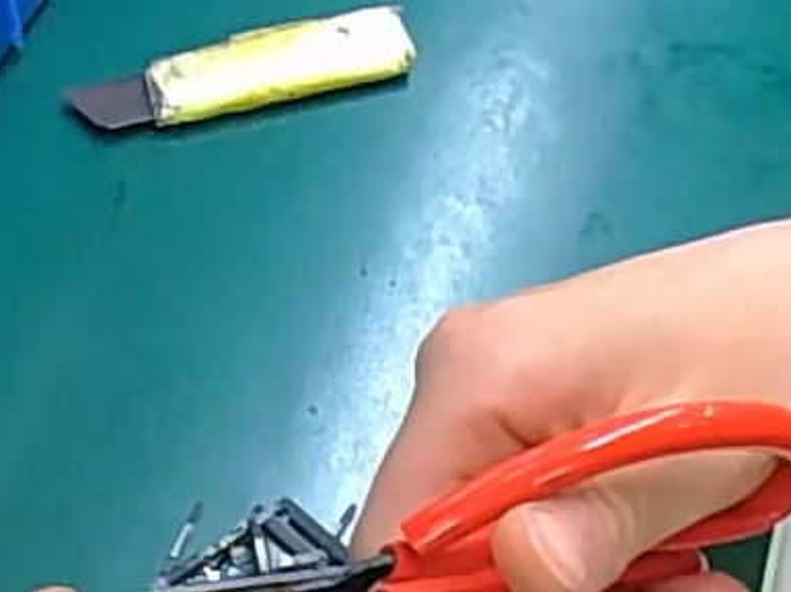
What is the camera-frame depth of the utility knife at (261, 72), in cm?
38.2
